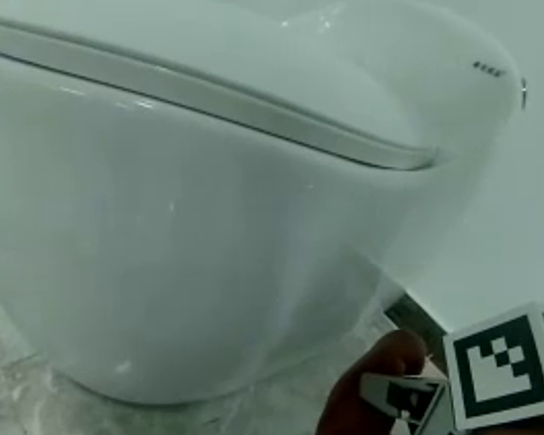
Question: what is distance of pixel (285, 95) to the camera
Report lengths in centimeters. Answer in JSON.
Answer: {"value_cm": 16.1}

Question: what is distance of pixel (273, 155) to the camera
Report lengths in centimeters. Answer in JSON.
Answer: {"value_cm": 17.2}

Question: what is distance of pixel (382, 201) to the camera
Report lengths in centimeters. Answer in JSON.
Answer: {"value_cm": 23.4}

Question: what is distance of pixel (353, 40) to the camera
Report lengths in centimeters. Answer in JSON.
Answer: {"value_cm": 48.3}

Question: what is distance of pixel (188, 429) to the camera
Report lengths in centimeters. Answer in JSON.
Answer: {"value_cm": 37.1}

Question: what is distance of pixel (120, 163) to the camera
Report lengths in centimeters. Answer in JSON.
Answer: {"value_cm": 15.4}

